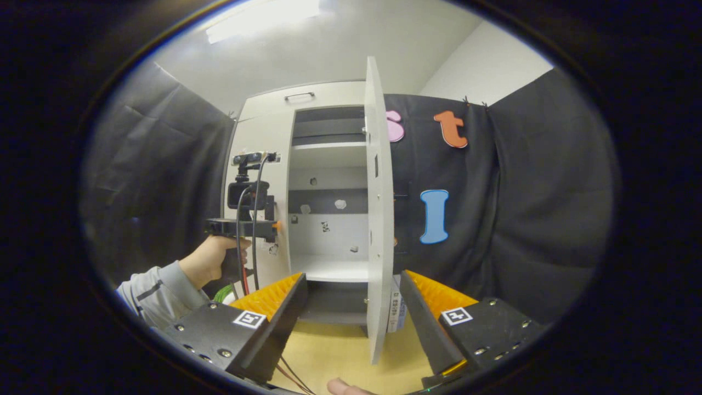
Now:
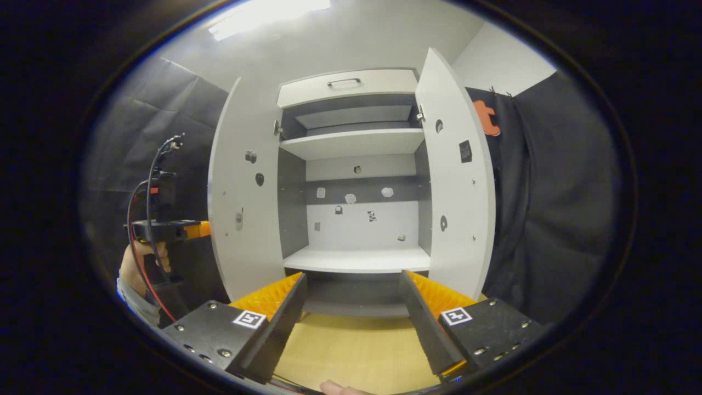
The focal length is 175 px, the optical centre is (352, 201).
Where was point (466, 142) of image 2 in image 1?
[376, 156]
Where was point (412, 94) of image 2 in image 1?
[363, 107]
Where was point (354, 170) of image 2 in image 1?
[310, 182]
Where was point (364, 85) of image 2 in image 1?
[317, 99]
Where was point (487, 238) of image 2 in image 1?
[385, 257]
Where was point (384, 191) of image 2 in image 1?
[337, 203]
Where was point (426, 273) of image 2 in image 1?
[370, 285]
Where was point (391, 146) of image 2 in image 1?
[343, 159]
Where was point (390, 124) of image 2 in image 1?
[345, 137]
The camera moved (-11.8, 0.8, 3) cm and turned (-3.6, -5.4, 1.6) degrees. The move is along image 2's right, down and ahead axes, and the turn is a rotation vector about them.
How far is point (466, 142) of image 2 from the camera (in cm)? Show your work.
In image 1: (376, 156)
Lens distortion: too large to triangulate
Estimated depth: about 22.0 cm
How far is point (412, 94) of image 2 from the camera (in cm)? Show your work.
In image 1: (363, 107)
Lens distortion: too large to triangulate
Estimated depth: about 44.7 cm
